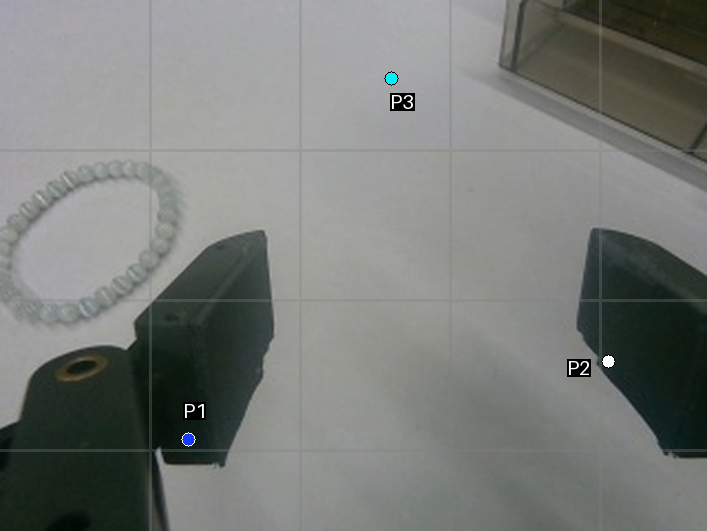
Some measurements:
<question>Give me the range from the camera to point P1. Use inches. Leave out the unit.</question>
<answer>2.8</answer>
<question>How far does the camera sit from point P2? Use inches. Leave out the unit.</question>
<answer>3.4</answer>
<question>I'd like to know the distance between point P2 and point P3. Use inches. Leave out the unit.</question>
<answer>5.8</answer>
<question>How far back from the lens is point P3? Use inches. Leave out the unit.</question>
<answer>7.7</answer>
